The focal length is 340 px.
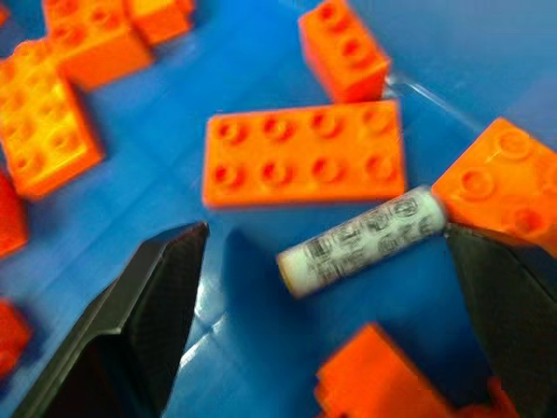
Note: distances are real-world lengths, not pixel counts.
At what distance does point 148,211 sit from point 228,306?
44 millimetres

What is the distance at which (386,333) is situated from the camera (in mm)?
97

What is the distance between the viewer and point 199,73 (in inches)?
5.27

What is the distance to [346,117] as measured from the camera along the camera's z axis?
10.8cm

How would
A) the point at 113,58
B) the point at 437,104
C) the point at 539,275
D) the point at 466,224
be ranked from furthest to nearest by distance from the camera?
the point at 113,58 > the point at 437,104 > the point at 466,224 > the point at 539,275

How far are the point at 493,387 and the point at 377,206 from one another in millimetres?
56

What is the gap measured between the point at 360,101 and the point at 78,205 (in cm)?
10.7

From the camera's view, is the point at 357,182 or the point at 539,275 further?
the point at 357,182

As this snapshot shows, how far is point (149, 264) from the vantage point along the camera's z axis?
0.07m

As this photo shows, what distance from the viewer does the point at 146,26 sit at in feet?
0.44

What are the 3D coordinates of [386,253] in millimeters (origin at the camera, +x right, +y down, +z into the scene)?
(32, 13, 97)

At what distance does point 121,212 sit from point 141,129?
33mm

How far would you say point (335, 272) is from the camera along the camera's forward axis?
0.316ft

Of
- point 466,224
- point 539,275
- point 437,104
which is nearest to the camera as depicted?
point 539,275

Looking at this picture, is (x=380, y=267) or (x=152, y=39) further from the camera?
(x=152, y=39)

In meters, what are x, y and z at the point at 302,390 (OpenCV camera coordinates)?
(0.008, 0.051, 0.096)

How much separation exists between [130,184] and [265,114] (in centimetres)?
5.5

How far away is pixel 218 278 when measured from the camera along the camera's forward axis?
10.9cm

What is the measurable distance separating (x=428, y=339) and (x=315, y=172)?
5.7 cm

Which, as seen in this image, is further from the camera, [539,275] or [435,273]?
[435,273]

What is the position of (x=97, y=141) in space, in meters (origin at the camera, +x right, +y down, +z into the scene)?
(-0.068, -0.026, 0.131)

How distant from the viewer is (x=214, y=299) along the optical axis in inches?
4.21

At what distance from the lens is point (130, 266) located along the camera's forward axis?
0.232ft
